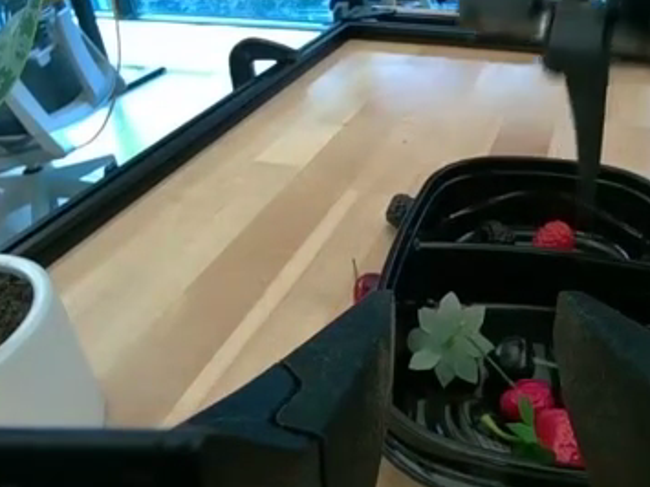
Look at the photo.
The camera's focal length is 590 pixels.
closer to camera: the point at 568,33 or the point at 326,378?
the point at 326,378
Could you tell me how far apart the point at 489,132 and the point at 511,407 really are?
0.318 meters
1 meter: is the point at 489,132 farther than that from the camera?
no
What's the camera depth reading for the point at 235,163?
0.495 meters
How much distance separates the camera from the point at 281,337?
0.326 meters
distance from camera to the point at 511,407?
0.246 meters
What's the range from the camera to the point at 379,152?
0.491 meters
